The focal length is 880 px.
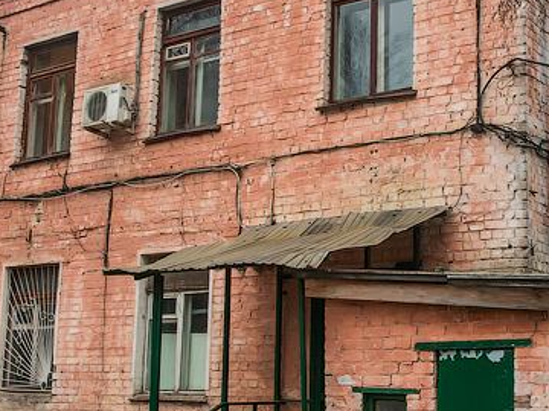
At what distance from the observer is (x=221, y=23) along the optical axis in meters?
9.83

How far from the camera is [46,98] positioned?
11770mm

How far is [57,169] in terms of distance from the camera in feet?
36.5

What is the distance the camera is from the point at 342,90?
29.0 ft

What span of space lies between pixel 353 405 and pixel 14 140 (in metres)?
6.90

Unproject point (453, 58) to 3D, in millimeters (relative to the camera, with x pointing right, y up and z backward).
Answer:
(1617, 1326, -7860)

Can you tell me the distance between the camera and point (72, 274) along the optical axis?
10.6 meters

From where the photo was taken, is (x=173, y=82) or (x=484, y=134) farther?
(x=173, y=82)

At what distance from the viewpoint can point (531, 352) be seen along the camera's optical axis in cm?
586

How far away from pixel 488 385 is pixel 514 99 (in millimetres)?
2656

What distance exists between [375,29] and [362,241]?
2646 mm

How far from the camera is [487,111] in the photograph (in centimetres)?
756

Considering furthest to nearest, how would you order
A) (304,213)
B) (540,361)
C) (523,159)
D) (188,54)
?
(188,54), (304,213), (523,159), (540,361)

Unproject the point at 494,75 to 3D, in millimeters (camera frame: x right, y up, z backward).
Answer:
(1921, 1136, -7565)

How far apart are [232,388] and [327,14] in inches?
153

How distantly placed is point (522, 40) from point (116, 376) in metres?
5.63

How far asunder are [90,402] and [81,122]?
3.25m

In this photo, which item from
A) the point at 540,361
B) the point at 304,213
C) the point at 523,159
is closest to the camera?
the point at 540,361

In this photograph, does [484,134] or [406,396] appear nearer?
[406,396]

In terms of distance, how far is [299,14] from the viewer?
910cm

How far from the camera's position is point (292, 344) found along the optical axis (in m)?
8.67

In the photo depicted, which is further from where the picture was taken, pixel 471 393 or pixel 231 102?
pixel 231 102

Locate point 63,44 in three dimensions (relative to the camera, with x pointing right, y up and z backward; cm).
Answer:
(-267, 205, -1163)
